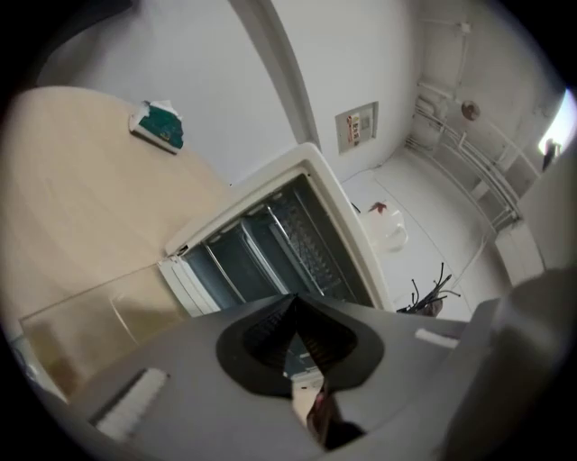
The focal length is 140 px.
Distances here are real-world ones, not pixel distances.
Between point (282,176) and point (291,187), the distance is 27 mm.
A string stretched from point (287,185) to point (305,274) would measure 123 mm.
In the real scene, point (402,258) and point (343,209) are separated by 1521 mm, point to point.
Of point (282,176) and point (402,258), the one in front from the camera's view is point (282,176).
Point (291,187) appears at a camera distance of 170 mm.
